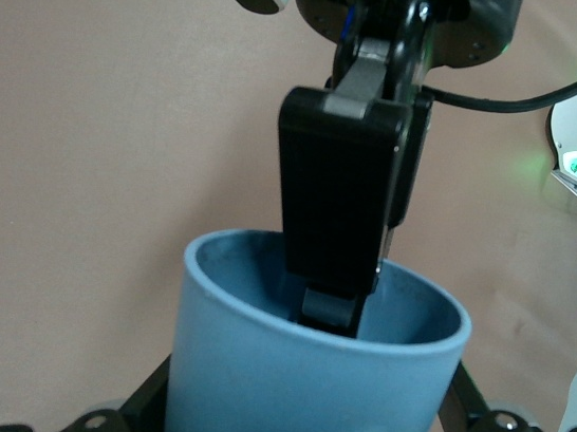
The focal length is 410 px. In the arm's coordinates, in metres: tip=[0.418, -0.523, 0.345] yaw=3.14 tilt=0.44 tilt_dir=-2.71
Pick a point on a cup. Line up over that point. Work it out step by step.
Cup: pixel (318, 388)
Where the gripper would land: (315, 376)
Offset right in the picture ≈ -0.023 m
Offset up in the picture ≈ 0.017 m (measured in the arm's xy plane; from this camera angle, the point appears below the landing spot)
Picture right, in the arm's axes = (cos(yaw), sin(yaw)) = (cos(3.14), sin(3.14)) = (-1.000, 0.002)
Picture up, in the arm's axes = (-sin(yaw), cos(yaw)) = (-0.002, -1.000)
Move = offset right · picture right + offset up · picture up = -0.023 · (-1.000, 0.002) + 0.017 · (-0.002, -1.000) = (0.023, -0.017) m
Goal = tip + move = (0.418, -0.523) + (0.023, -0.017) = (0.441, -0.540) m
Length of the move = √(0.023² + (-0.017)²) = 0.029 m
Lined up to begin with (within 0.02 m)? 0.029 ≥ 0.02, so no
